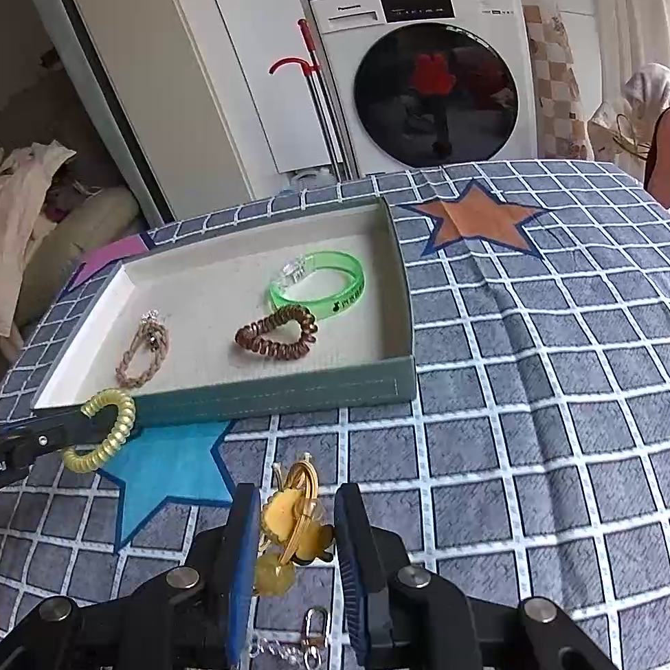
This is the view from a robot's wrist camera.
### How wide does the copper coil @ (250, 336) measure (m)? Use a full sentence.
The copper coil @ (250, 336) is approximately 0.047 metres in width.

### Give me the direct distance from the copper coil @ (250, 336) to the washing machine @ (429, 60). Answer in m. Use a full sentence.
The estimated distance from the washing machine @ (429, 60) to the copper coil @ (250, 336) is 1.138 metres.

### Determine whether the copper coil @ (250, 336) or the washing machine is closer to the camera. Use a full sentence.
Between the copper coil @ (250, 336) and the washing machine, the one closer to the camera is the copper coil.

